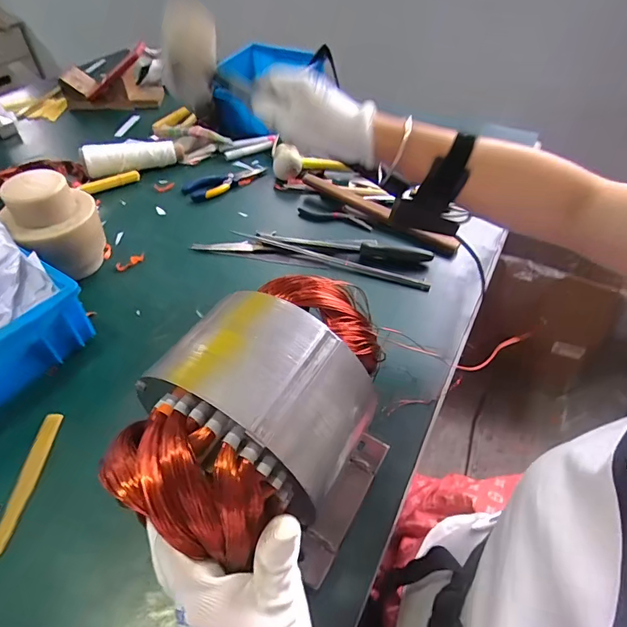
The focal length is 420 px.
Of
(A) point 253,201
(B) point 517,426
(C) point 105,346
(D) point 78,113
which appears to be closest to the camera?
(C) point 105,346

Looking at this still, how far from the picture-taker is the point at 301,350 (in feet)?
0.878

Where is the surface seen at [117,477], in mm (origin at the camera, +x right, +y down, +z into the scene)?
(-112, 93, 240)

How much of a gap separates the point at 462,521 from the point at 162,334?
41.5 cm

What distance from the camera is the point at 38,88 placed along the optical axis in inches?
85.41

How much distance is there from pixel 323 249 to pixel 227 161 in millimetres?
332

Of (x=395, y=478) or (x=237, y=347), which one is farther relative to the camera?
(x=395, y=478)

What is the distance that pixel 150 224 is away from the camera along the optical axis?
2.192 feet

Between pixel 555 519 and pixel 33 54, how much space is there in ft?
9.528

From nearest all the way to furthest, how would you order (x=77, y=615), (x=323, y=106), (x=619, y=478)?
1. (x=619, y=478)
2. (x=77, y=615)
3. (x=323, y=106)

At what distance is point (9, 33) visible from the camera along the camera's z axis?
2.110 metres

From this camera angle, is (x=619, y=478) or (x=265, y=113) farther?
(x=265, y=113)

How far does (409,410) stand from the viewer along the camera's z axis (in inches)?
17.85

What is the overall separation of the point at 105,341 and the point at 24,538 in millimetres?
216

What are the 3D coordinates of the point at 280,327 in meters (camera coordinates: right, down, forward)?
(-0.021, 0.009, 0.273)

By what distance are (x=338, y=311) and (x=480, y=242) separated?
433 millimetres

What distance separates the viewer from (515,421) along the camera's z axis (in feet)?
4.447

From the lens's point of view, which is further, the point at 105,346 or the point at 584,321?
the point at 584,321

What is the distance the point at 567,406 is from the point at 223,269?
4.142 ft

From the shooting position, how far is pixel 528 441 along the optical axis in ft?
4.197

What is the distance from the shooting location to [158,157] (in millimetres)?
764

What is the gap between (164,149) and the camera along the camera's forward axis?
0.764 metres

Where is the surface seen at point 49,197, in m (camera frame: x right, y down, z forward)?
(-0.309, -0.136, 0.495)
